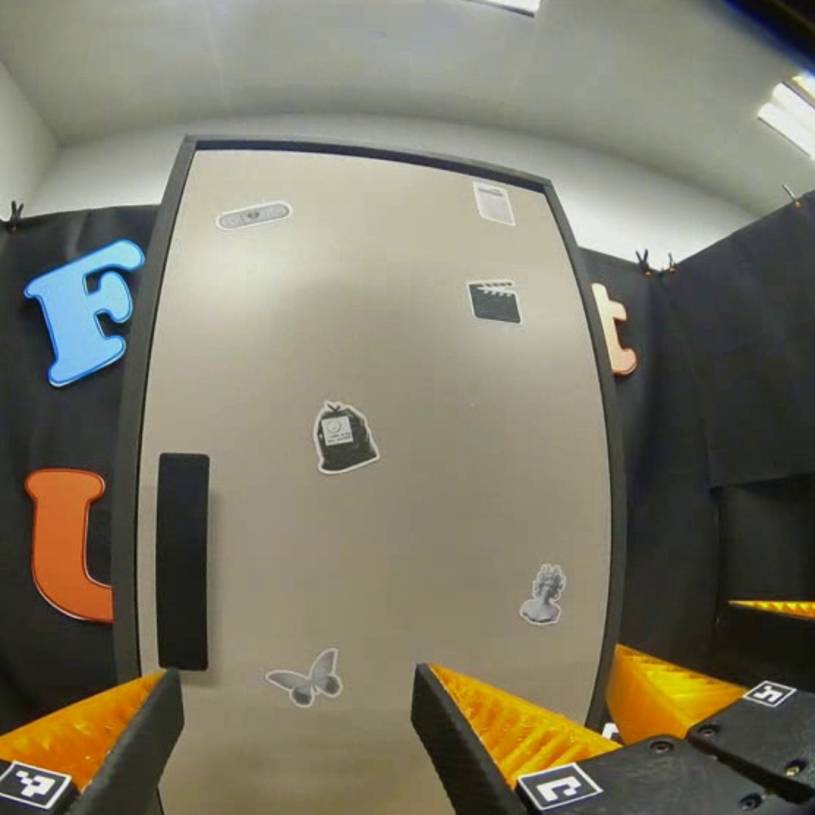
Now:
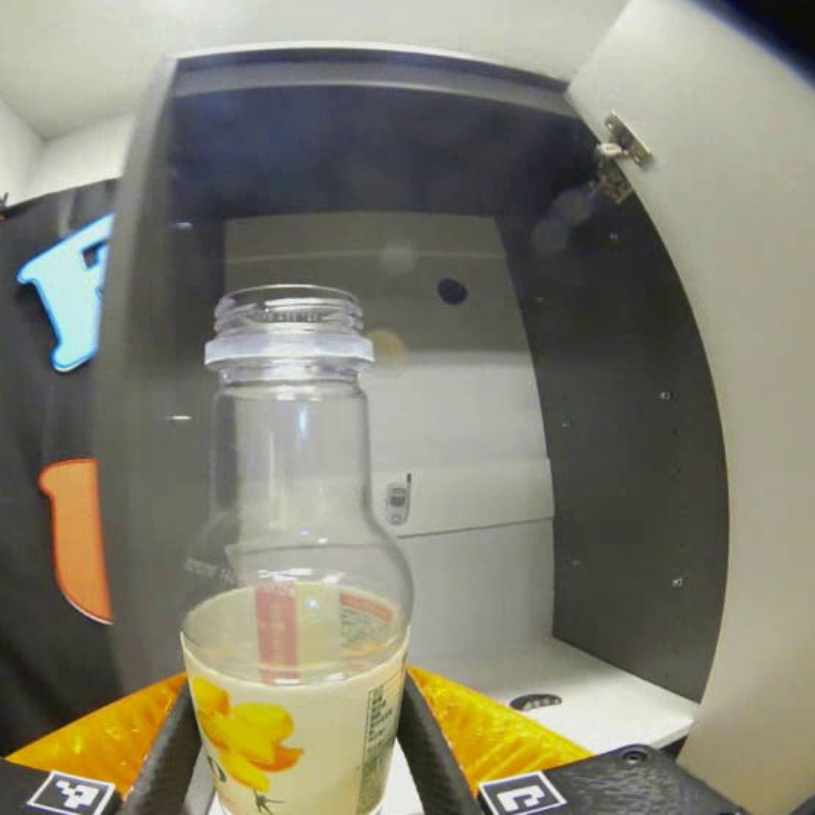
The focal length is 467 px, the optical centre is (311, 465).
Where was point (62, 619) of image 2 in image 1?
[36, 613]
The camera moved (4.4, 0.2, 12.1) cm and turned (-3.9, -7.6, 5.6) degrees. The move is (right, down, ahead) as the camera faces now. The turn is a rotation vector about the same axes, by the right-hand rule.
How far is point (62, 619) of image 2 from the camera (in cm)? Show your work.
Match in image 1: (36, 613)
Lens distortion: too large to triangulate
Estimated depth ≈ 63.3 cm
